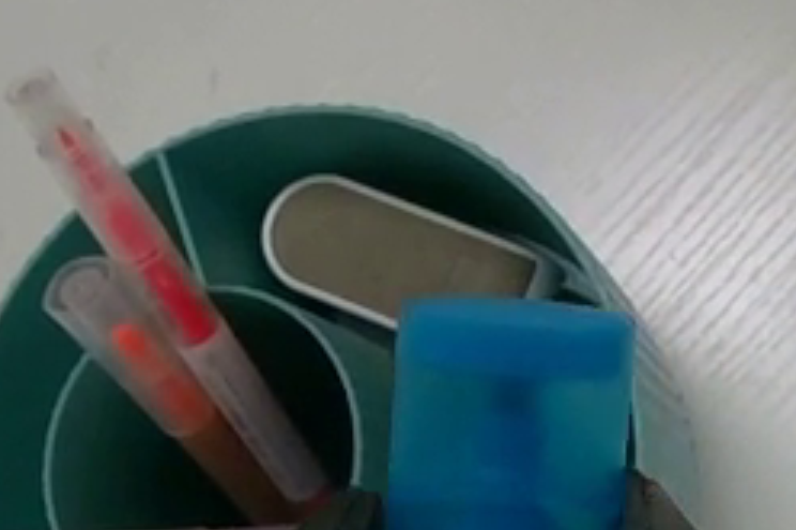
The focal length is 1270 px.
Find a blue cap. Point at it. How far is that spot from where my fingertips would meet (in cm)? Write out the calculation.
Where the fingertips would meet: at (504, 510), depth: about 14.9 cm
Blue cap: at (511, 387), depth: about 13.0 cm
Ahead = object depth - fingertip depth = 13.0 - 14.9 = -1.9 cm
Right of the fingertips: about 0.1 cm
Down from the fingertips: about -1.5 cm
Distance = sqrt(ahead^2 + right^2 + down^2) = sqrt((-1.9)^2 + 0.1^2 + (-1.5)^2) = 2.4 cm
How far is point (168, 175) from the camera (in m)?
0.262
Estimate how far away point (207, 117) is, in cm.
37.3
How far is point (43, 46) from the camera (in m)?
0.395
